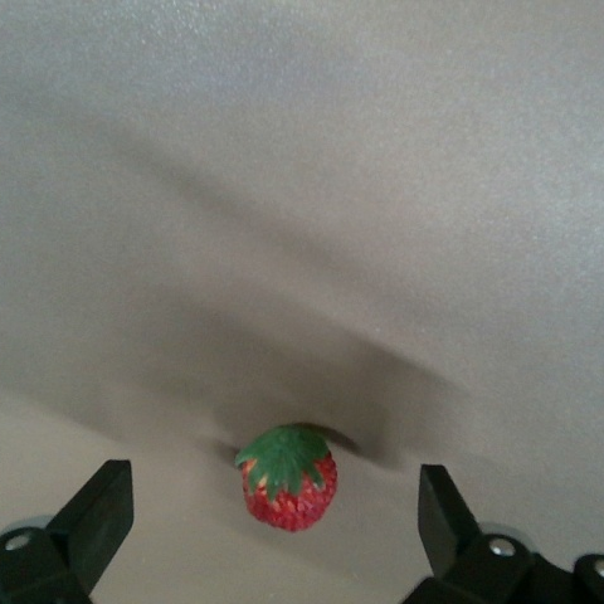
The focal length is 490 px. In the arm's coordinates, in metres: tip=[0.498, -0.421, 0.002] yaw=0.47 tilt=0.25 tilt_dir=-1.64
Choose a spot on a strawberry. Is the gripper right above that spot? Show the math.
Strawberry: pixel (287, 466)
Where the gripper would land: (276, 491)
Error right in the image ≈ 0.005 m
Error up in the image ≈ 0.015 m
Image right, in the arm's axes = (cos(yaw), sin(yaw)) = (cos(0.47), sin(0.47)) = (0.892, 0.453)
Image up, in the arm's axes = (-sin(yaw), cos(yaw)) = (-0.453, 0.892)
Move = error right × image right + error up × image up = 0.005 × (0.892, 0.453) + 0.015 × (-0.453, 0.892) = (-0.002, 0.016) m
New position = tip + move = (0.498, -0.421) + (-0.002, 0.016) = (0.496, -0.405) m
Distance to move = √((-0.002)² + 0.016²) = 0.016 m
Lined up (within 0.02 m)? 0.016 < 0.02, so yes
